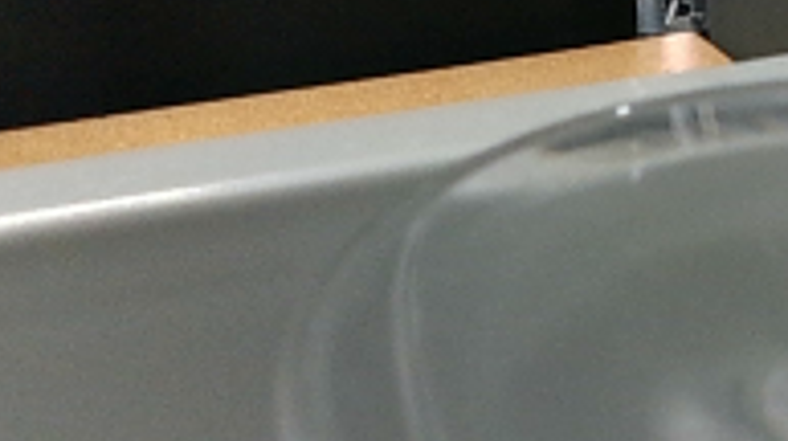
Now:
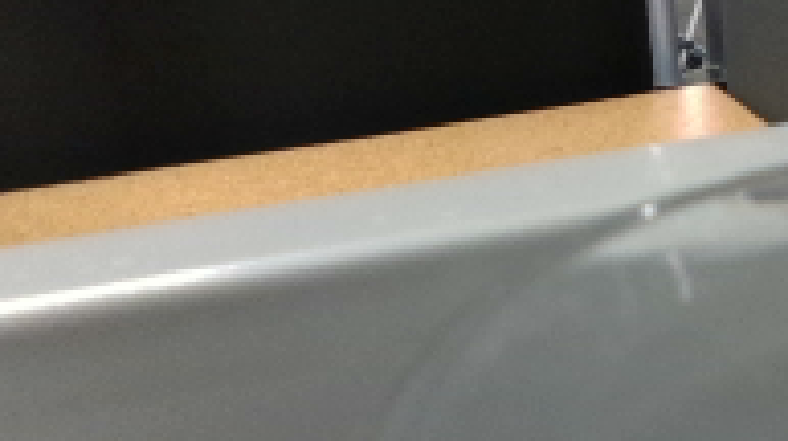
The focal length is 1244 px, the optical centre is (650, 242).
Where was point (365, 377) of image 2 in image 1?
[336, 284]
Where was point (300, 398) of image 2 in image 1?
[278, 301]
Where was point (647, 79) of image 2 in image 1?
[631, 29]
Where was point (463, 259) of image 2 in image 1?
[423, 180]
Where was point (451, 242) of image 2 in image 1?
[412, 166]
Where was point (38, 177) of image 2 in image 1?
[31, 117]
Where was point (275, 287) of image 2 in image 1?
[255, 203]
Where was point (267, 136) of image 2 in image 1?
[256, 79]
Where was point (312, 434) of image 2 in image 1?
[289, 334]
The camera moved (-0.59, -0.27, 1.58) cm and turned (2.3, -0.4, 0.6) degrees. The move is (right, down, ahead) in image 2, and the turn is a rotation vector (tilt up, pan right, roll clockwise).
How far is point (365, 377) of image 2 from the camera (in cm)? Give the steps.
In image 1: (336, 284)
Lens distortion: small
Corrected for the turn = (336, 284) rotated by (-2.3, 0.4, -0.6) degrees = (345, 337)
Shift in y = 337 - 377 = -40 px
Pixels from centre = 337 - 242 = 95 px
Depth = (focal length * move down - pixels from centre * move ahead) / shift = (1244 * (-0.27) - 95 * 1.58) / (-40) = (-335.88 - 150.1) / (-40) = -485.98 / (-40) = 12.1 cm
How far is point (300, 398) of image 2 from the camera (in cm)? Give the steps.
In image 1: (278, 301)
Lens distortion: small
Corrected for the turn = (278, 301) rotated by (-2.3, 0.4, -0.6) degrees = (287, 355)
Shift in y = 355 - 398 = -43 px
Pixels from centre = 355 - 242 = 113 px
Depth = (focal length * move down - pixels from centre * move ahead) / shift = (1244 * (-0.27) - 113 * 1.58) / (-43) = (-335.88 - 178.54) / (-43) = -514.42 / (-43) = 12.0 cm
